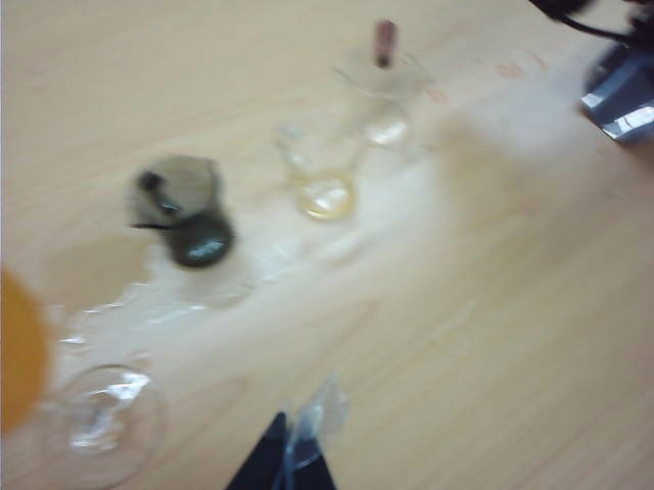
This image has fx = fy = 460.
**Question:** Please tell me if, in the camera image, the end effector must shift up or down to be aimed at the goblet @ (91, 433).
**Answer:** down

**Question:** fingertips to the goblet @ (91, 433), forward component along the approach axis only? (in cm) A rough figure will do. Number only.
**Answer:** 13

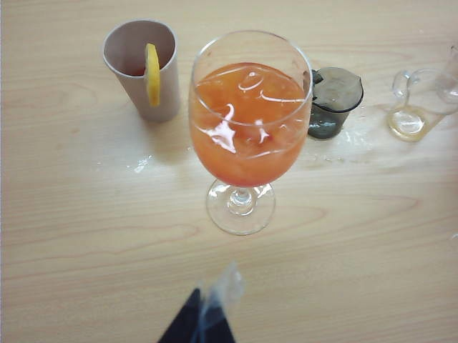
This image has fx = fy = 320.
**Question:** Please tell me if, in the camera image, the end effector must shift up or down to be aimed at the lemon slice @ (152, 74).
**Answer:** up

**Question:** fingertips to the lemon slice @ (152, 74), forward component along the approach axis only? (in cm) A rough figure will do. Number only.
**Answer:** 22

